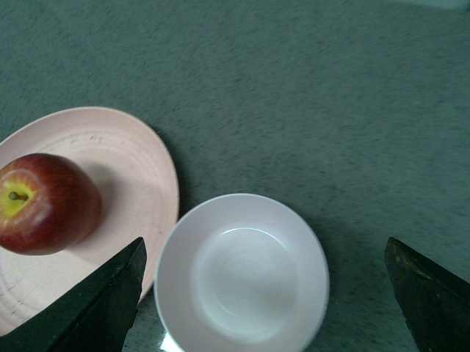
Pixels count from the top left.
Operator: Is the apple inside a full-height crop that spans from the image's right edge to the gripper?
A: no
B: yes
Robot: A
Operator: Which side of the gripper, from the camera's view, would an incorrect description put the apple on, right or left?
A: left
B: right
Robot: B
